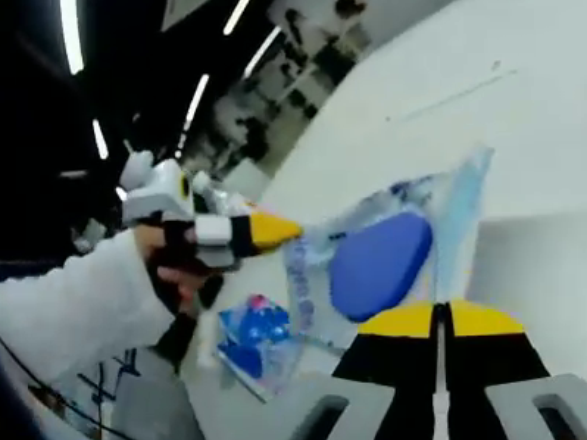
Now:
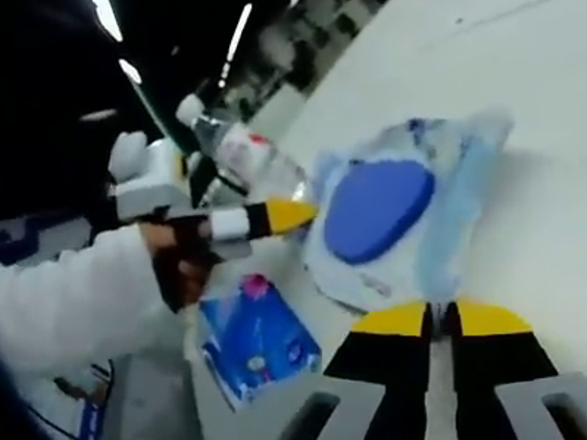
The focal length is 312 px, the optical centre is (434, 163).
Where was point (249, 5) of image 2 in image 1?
[206, 75]
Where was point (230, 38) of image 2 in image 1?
[187, 108]
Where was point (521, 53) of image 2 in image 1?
[419, 146]
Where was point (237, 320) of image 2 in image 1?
[245, 325]
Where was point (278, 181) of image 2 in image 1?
hidden
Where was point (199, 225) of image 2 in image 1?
moved
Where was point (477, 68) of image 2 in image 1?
[395, 156]
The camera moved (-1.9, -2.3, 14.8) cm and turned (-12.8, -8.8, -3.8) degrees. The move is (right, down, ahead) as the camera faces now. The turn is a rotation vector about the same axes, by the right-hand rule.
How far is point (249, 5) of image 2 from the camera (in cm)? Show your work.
Match in image 1: (206, 75)
Lens distortion: too large to triangulate
Depth ≈ 362.6 cm
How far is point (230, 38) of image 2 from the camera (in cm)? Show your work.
Match in image 1: (187, 108)
Lens distortion: too large to triangulate
Depth ≈ 376.8 cm
